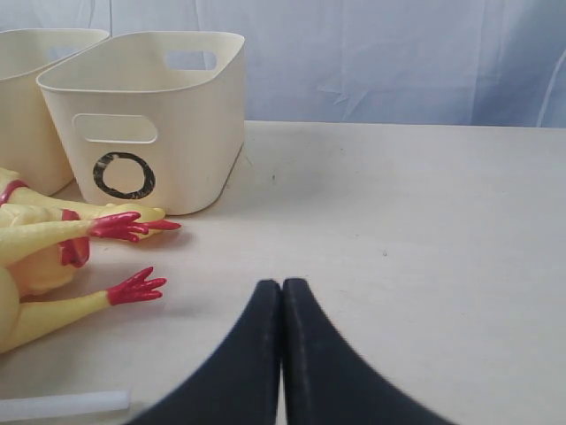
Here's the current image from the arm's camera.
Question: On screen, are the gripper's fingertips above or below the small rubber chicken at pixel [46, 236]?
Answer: Below.

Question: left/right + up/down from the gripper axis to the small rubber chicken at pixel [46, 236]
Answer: Left: 169 mm; down: 70 mm.

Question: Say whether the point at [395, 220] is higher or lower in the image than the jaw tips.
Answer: Higher.

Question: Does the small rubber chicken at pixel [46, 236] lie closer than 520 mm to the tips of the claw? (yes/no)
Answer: Yes.

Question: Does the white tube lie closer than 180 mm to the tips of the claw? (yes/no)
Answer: No.

